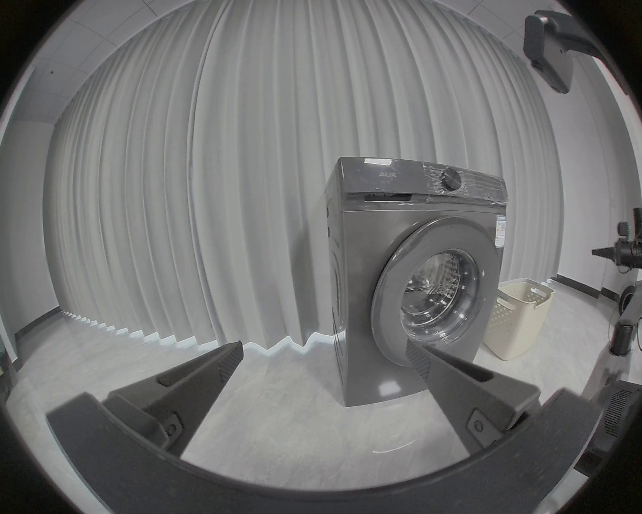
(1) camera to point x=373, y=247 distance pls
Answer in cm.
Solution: Approximately 39.7 centimeters.
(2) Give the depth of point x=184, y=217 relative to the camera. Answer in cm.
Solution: About 73.7 centimeters.
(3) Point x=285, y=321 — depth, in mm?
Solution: Maybe 918 millimeters.
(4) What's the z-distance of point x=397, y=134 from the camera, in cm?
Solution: 72.9 centimeters or so.
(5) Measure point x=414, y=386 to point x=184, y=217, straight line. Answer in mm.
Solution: About 1295 millimeters apart.
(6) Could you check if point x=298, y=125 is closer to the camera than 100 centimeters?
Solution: Yes.
